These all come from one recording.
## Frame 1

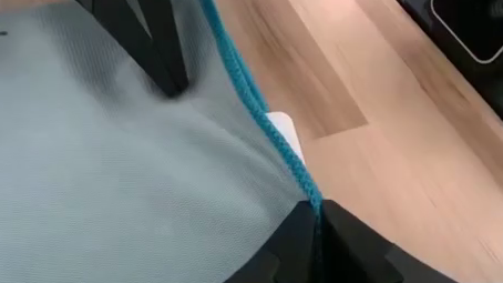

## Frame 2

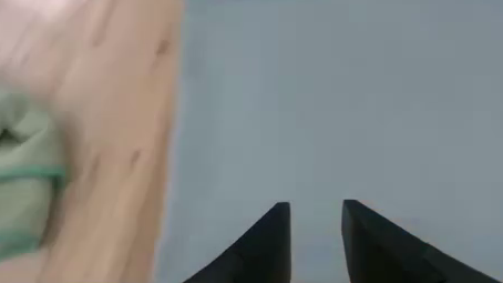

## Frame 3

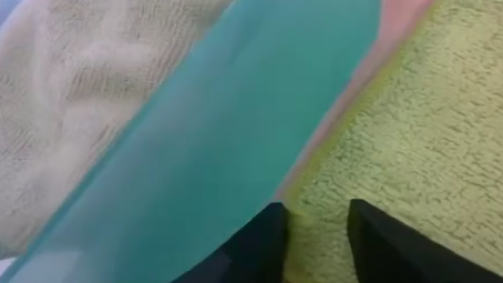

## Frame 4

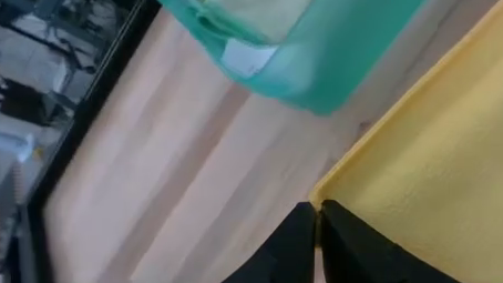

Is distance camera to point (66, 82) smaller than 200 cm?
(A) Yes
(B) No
B
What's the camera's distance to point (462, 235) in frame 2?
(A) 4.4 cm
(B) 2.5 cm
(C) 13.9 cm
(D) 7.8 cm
C
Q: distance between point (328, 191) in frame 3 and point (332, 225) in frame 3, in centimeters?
1.1 cm
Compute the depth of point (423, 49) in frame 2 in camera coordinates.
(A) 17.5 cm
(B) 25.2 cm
A
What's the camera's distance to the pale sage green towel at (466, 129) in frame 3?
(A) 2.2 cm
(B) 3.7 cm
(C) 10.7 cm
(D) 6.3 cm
C
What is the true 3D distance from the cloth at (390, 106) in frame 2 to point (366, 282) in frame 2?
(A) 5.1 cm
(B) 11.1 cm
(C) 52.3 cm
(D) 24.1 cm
B
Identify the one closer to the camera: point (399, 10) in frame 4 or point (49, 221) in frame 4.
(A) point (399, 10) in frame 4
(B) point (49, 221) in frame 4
A
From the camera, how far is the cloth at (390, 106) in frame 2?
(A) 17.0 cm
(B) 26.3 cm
A
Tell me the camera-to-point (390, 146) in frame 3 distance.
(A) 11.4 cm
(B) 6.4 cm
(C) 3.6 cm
A
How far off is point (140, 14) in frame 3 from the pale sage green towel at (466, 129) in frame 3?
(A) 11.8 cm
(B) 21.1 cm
A
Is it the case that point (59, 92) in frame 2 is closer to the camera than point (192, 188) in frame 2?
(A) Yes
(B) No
B
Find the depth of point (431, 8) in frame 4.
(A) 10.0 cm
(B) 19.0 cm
B
